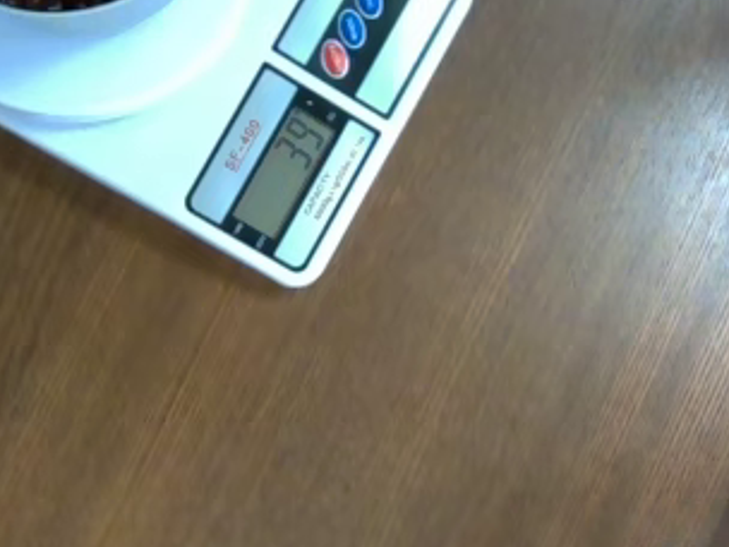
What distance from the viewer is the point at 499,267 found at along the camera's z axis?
0.345 metres

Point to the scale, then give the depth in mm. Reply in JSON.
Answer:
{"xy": [339, 87], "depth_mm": 326}

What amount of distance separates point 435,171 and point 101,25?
15.0cm

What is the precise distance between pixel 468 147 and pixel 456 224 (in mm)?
34

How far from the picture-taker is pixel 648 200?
1.172 feet

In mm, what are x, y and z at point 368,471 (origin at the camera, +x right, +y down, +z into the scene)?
(1, 84, 328)

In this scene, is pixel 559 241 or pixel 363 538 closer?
pixel 363 538

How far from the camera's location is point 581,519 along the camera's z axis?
33.8 centimetres

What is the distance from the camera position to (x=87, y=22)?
25.9 cm

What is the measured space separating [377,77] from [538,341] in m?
0.131

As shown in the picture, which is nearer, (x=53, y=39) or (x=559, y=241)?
(x=53, y=39)

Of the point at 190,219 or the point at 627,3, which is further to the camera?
the point at 627,3

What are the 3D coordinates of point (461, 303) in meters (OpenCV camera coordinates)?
(0.041, 0.013, 0.341)

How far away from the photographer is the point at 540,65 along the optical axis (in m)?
0.357

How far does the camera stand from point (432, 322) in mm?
338

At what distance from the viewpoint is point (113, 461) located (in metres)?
0.314

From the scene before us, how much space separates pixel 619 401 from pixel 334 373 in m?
0.124

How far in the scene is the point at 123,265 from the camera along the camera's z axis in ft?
1.062
